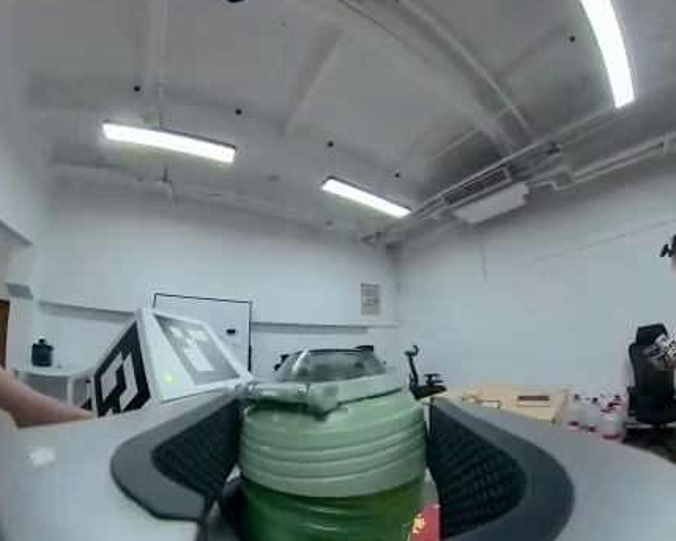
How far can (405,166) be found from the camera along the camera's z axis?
3060mm

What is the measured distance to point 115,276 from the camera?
236.9 centimetres

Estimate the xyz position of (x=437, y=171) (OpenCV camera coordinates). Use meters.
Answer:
(1.406, -1.417, 3.130)

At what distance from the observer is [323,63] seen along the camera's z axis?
1.729 m

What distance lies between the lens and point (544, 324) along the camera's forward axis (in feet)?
7.987

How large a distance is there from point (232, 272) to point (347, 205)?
2.096 m

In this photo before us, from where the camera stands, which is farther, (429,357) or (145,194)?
(429,357)

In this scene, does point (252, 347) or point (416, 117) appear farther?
point (252, 347)

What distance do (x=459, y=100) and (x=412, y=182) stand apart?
59.43 inches

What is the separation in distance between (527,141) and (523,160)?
0.346 metres

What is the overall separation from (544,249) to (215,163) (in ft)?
14.527

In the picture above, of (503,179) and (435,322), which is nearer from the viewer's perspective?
(503,179)

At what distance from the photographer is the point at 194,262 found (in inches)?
117.16

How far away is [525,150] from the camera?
189.8cm

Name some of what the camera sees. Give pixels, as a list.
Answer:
- lid (331, 437)

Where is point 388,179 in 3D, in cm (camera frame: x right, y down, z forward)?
(73.2, -133.1, 332.2)

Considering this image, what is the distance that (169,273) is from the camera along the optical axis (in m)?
2.762

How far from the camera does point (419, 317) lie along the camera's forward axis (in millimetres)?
4197
